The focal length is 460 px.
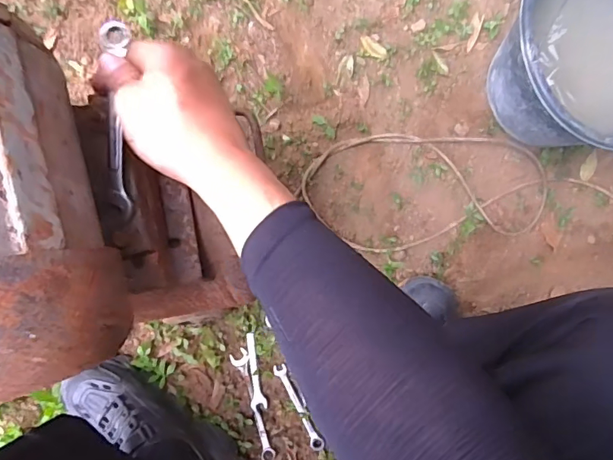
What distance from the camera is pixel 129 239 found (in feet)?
1.243

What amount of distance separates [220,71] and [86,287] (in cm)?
53.4

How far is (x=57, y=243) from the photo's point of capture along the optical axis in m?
0.270

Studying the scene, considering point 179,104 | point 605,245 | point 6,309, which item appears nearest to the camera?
point 6,309

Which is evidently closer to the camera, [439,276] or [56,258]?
[56,258]

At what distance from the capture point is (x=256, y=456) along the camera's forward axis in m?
0.732

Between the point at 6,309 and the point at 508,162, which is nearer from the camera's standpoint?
the point at 6,309

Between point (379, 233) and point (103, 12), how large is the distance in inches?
20.86

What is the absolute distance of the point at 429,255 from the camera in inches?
29.17

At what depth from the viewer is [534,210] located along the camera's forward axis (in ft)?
2.406

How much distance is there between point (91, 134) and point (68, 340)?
0.673ft

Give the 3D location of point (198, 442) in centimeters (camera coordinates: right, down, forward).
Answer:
(-15.1, 30.4, 66.1)

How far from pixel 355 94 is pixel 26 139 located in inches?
21.64

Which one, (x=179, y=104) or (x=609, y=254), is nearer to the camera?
(x=179, y=104)

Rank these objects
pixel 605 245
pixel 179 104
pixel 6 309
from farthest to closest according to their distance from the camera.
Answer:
pixel 605 245
pixel 179 104
pixel 6 309

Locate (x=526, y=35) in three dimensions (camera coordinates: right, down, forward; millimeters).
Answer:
(257, -224, 523)

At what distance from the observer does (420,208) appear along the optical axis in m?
0.745

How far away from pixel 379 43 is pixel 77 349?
2.094ft

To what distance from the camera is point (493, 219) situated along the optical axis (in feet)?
2.380

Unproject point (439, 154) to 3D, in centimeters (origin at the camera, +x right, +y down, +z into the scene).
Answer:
(21.9, -12.1, 73.9)

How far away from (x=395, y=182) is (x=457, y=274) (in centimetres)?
18.1

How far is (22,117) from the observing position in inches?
10.63

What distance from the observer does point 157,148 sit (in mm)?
317
